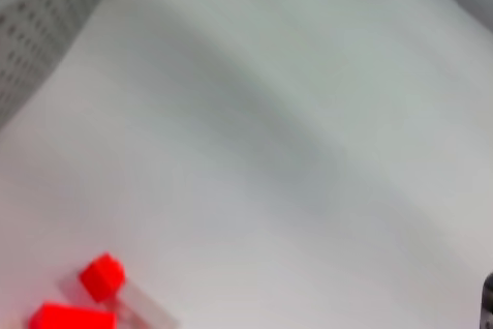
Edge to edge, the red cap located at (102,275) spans 0.019 m.
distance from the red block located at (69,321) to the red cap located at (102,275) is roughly 0.025 m
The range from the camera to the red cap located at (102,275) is 0.277 m.
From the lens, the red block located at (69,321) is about 0.257 m away.
